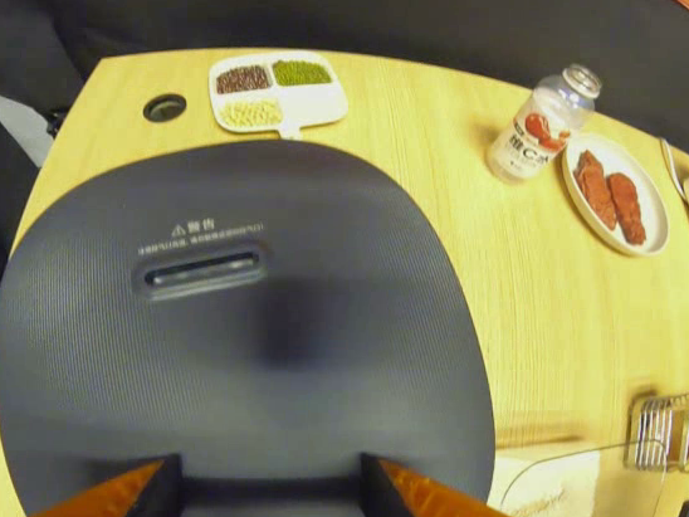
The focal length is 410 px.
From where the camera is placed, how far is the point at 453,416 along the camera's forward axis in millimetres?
151

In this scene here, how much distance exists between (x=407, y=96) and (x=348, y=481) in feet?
1.689

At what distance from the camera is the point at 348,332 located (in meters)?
0.157

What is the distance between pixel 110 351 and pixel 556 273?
1.457 ft

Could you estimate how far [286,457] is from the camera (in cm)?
13.4

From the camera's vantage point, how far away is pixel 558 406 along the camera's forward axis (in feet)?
1.156

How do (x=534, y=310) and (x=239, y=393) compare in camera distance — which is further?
(x=534, y=310)

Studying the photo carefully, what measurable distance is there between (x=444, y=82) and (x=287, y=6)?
0.846 feet

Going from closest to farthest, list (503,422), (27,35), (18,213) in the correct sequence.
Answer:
(503,422) → (27,35) → (18,213)

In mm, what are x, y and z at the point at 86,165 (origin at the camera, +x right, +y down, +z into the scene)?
(-304, -140, 404)

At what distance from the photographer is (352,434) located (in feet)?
0.465

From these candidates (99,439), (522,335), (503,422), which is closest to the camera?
(99,439)

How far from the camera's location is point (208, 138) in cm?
42.4

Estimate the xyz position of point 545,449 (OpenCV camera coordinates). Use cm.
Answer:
(21.5, 20.5, 32.9)

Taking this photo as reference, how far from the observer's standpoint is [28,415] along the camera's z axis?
118mm

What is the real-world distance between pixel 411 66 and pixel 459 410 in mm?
560

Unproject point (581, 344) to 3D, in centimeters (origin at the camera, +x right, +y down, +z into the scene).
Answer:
(27.2, 9.6, 38.8)

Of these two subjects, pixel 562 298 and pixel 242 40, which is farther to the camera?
pixel 242 40

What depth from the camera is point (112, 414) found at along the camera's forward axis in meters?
0.127

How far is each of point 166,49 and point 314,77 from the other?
317mm

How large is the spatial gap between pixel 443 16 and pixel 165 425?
2.006ft

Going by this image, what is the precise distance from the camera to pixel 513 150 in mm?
408

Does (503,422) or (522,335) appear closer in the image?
(503,422)
